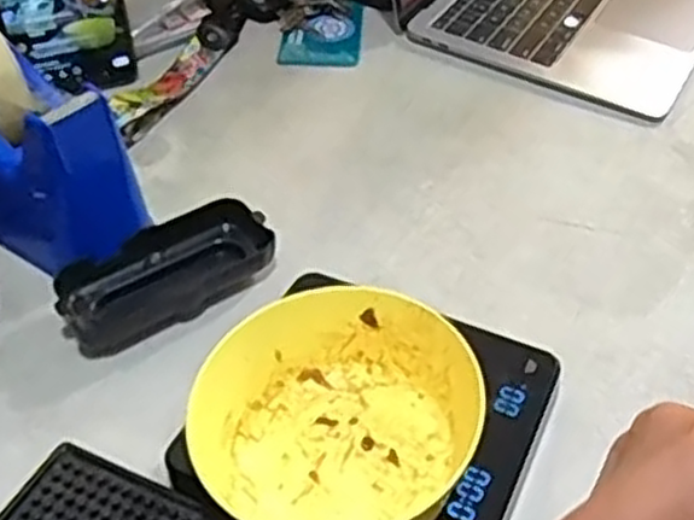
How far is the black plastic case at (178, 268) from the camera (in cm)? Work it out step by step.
Endpoints: (63, 327), (273, 232)
True size ≈ 12.7 cm
Apparent size = √((273 − 63)² + (327 − 232)²) = 230 px
Focal length ≈ 880 px
Distance = focal length × true size ÷ apparent size = 880 × 12.7 ÷ 230 = 48.6 cm
